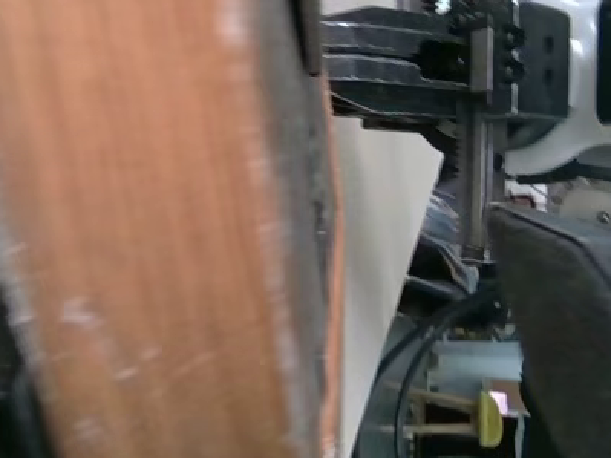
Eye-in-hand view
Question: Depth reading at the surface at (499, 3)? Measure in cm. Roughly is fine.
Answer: 18 cm.

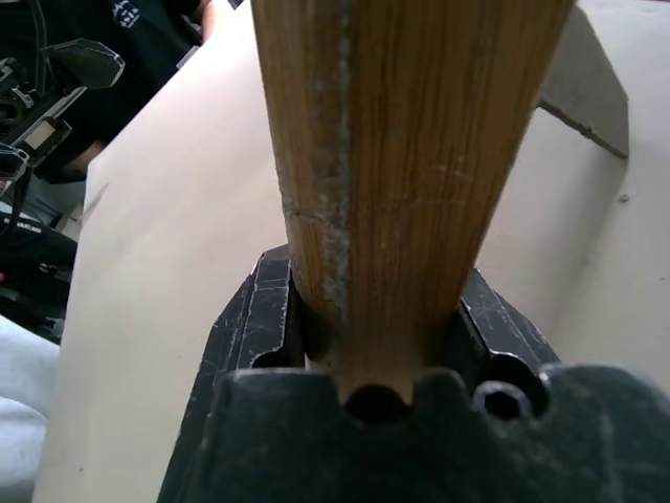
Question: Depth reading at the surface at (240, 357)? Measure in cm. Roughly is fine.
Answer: 6 cm.

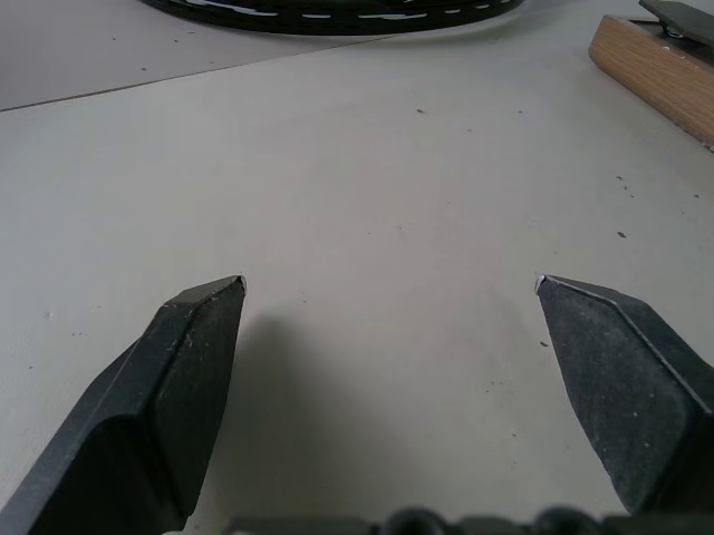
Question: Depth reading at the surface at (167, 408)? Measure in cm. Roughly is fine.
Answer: 6 cm.

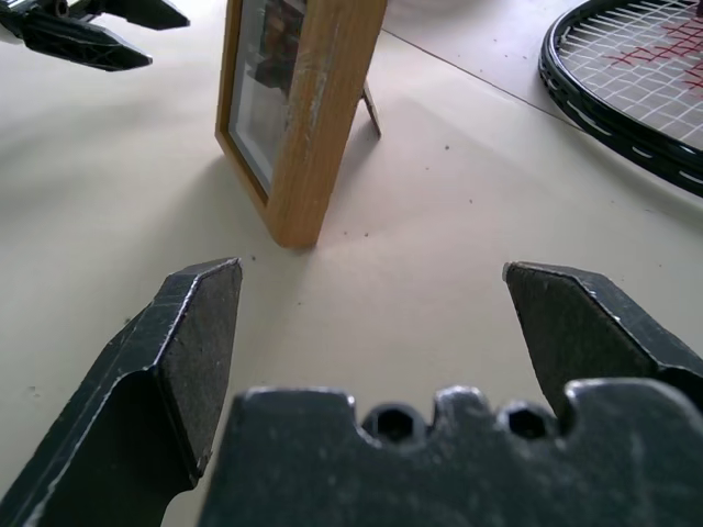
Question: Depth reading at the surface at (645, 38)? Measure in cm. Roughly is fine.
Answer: 35 cm.

